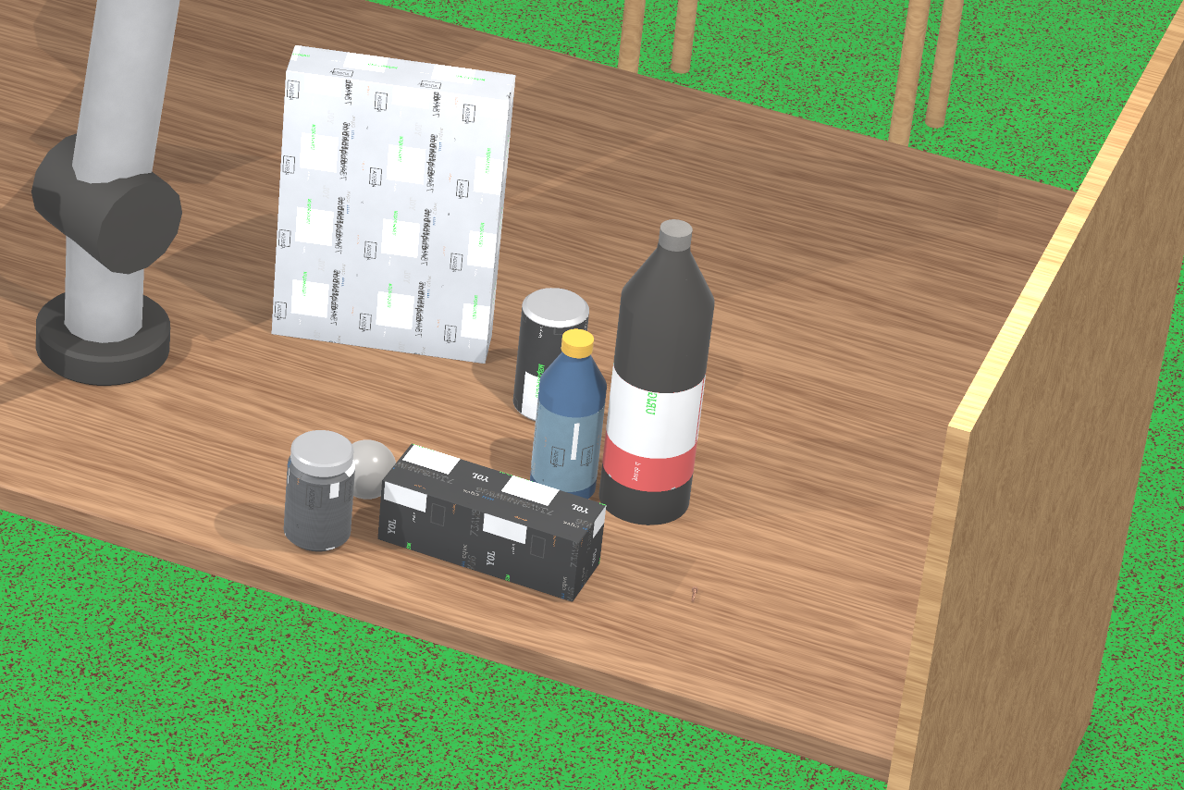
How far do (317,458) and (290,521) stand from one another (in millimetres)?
77

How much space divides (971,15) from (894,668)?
8.590ft

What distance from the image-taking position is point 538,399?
4.046 metres

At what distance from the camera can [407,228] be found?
13.736 ft

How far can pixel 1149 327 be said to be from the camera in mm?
4535

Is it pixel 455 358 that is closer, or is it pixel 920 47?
pixel 455 358

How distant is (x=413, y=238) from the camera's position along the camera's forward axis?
4.192 meters

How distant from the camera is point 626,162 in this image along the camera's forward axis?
4.606 m

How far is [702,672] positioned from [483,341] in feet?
1.696

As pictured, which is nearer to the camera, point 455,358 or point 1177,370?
point 455,358

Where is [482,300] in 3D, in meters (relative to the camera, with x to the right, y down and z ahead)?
(-0.109, -0.094, 4.224)

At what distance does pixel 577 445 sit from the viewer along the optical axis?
4.047 metres

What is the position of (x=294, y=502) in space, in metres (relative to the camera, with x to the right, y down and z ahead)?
(-0.277, 0.101, 3.961)

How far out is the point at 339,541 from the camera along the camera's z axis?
3.987 metres

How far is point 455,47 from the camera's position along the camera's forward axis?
477.3 centimetres

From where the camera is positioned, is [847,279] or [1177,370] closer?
[847,279]

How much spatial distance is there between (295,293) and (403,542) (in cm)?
36.2
